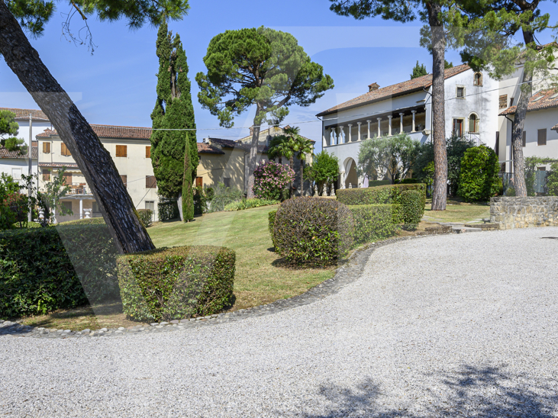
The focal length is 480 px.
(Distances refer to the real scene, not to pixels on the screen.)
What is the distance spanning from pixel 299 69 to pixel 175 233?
9.98 meters

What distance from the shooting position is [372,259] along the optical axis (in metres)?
9.58

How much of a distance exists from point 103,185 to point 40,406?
157 inches

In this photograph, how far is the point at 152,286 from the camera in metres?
6.12

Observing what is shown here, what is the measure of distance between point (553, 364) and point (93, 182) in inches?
239

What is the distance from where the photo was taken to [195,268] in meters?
6.19

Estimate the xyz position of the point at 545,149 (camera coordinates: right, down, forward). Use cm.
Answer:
(1469, -329, 2662)

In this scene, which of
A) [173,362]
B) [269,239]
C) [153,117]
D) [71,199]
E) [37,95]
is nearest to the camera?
[173,362]

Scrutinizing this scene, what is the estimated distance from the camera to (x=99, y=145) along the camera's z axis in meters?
6.95

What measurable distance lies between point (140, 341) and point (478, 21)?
56.4 feet

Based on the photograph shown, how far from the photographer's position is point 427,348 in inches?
178

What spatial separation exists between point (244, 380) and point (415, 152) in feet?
83.1

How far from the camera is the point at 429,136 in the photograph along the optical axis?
92.1ft

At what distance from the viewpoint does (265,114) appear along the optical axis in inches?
1027

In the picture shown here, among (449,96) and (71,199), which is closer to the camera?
(449,96)

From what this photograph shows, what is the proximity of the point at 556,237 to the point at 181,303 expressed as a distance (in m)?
9.50

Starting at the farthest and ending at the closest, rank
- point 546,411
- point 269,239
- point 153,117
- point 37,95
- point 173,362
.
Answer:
point 153,117 → point 269,239 → point 37,95 → point 173,362 → point 546,411

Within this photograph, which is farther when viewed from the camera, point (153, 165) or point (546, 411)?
point (153, 165)

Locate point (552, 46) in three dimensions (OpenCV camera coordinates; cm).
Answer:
(1055, -629, 1878)

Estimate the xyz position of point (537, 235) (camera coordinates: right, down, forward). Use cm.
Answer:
(652, 67, 1208)

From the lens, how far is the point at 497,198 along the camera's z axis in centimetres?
1471

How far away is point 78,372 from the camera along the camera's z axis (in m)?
4.30

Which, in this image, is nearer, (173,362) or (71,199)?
(173,362)
